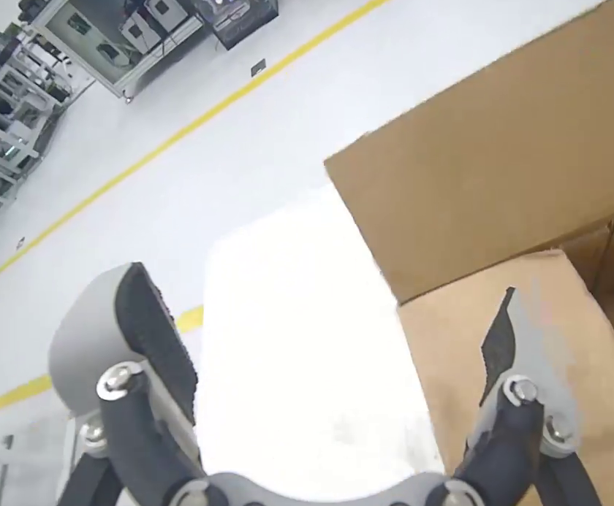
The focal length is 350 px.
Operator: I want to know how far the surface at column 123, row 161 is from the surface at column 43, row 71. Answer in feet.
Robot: 8.9
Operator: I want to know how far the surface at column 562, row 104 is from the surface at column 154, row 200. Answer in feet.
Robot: 7.4
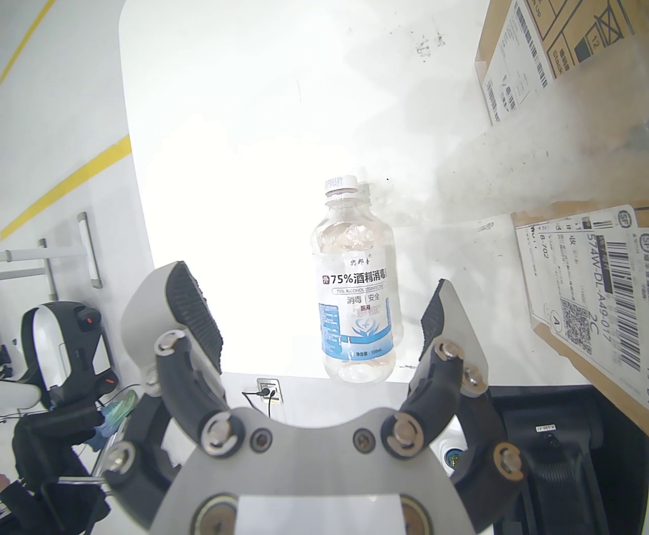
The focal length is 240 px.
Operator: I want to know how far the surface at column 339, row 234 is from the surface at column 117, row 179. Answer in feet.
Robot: 5.1
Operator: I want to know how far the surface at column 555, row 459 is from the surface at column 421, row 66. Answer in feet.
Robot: 2.6
